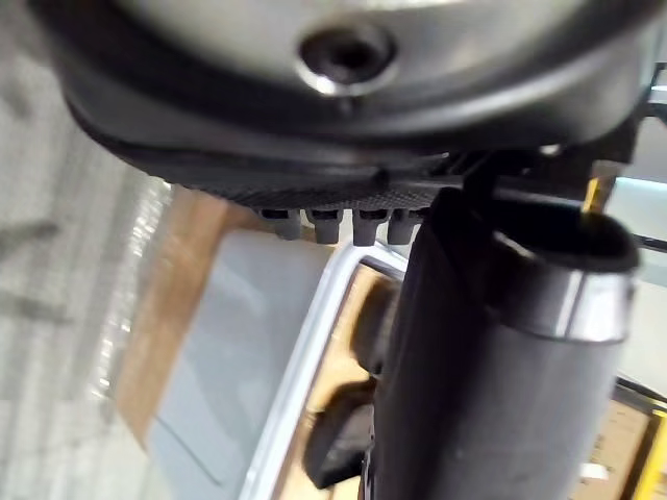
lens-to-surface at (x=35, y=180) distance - 0.53 metres
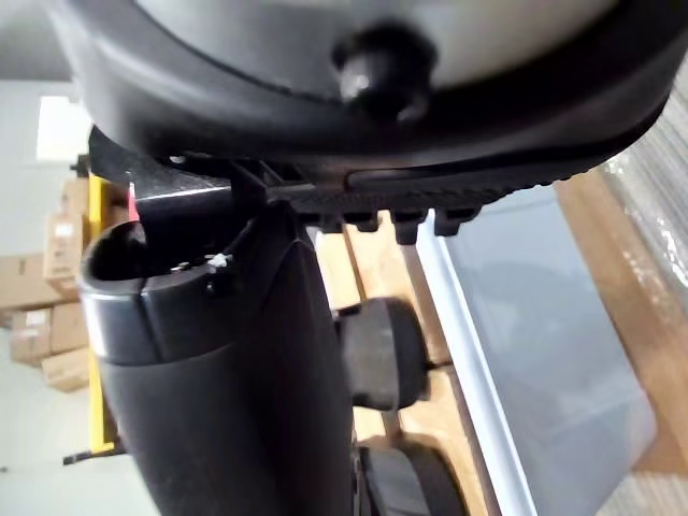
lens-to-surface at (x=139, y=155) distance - 0.06 metres
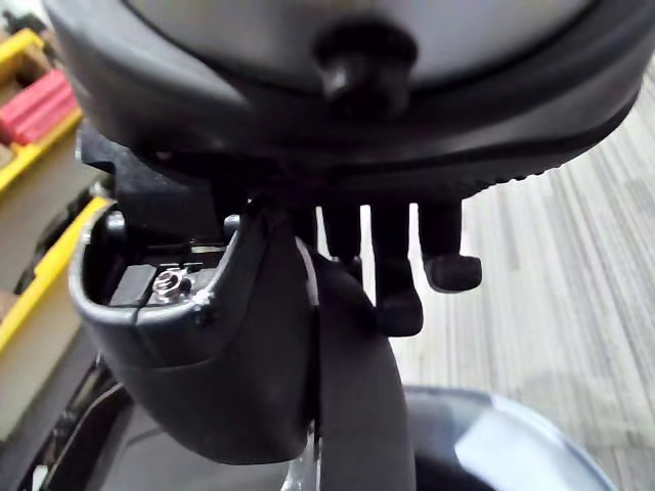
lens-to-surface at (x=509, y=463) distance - 0.11 metres
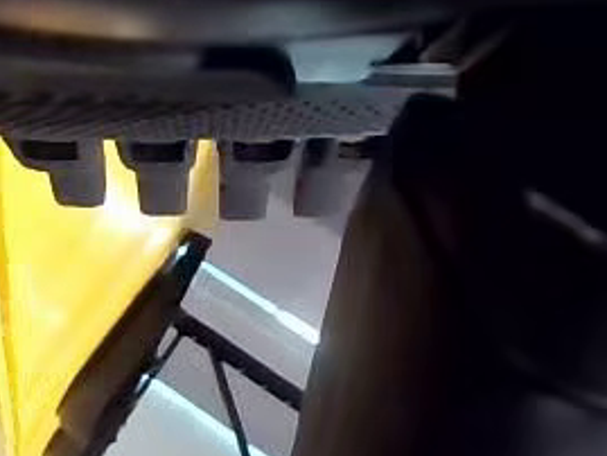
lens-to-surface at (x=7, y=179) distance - 0.23 metres
